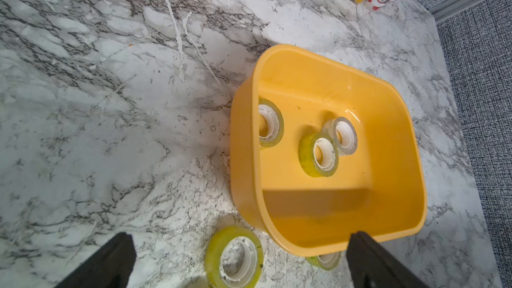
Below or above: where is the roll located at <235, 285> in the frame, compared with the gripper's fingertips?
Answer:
below
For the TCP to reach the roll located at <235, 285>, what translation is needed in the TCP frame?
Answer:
0.1 cm left, 10.3 cm down and 3.9 cm forward
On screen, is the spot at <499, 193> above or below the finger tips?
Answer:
above
